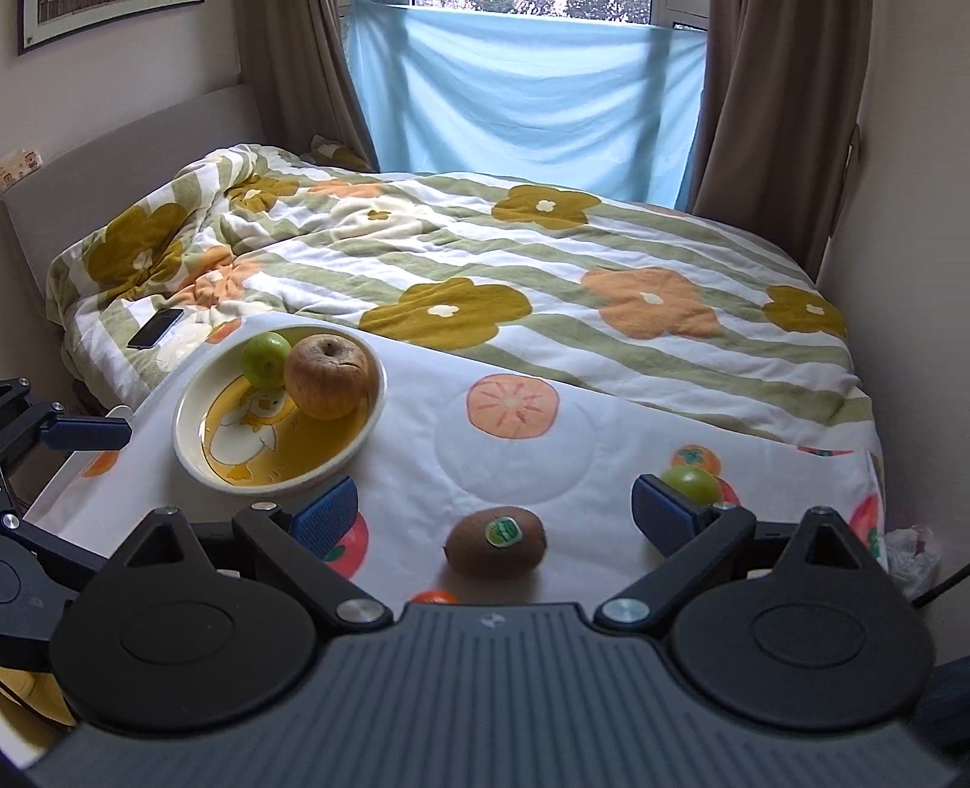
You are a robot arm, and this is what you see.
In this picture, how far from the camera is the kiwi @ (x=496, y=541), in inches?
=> Estimated at 10.4 in.
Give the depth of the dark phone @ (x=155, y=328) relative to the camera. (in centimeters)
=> The depth is 76.7 cm.
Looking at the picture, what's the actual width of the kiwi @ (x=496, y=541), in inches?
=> Around 2.5 in, I'd say.
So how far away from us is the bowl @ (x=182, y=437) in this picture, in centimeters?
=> 31.8 cm, roughly.
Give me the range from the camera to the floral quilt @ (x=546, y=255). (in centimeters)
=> Approximately 97.2 cm.
